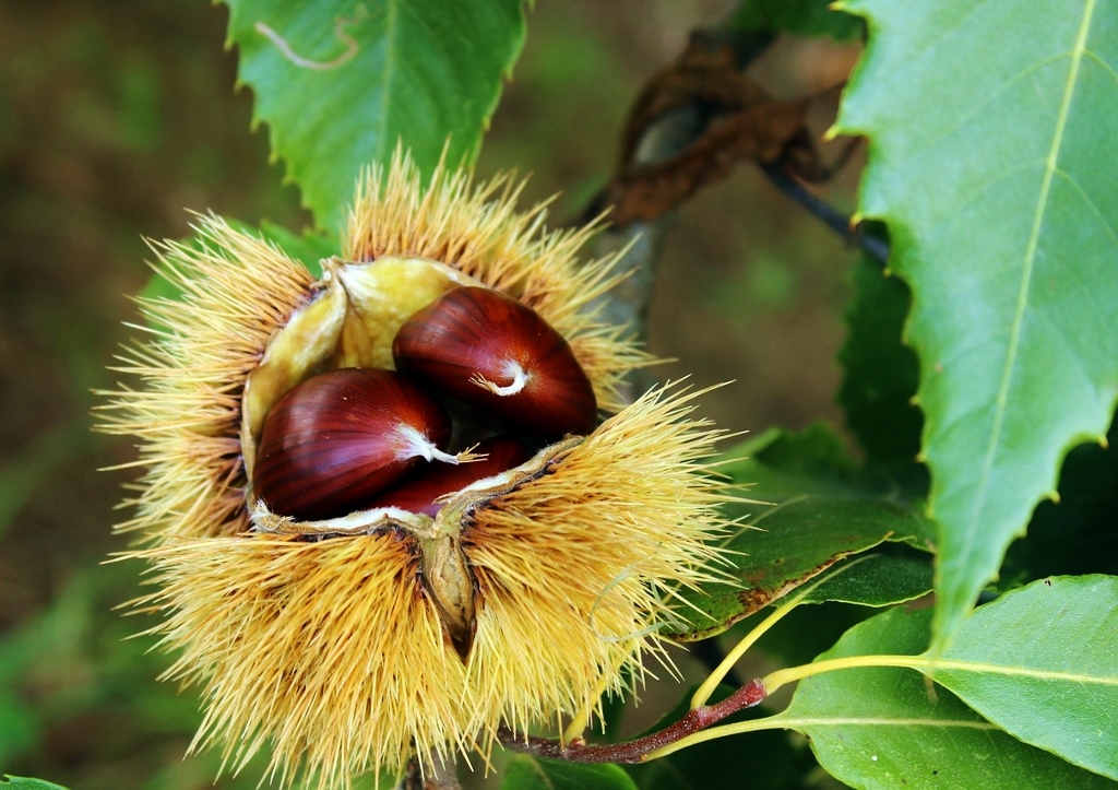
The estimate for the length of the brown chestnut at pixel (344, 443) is 3 cm.
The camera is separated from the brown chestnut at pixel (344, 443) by 20 cm.
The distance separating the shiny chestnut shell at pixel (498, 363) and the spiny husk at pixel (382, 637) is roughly 4 cm.
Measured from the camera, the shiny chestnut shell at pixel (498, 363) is 21 cm away.
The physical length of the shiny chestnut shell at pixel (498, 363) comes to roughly 3 cm.
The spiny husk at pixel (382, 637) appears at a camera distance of 20 cm.
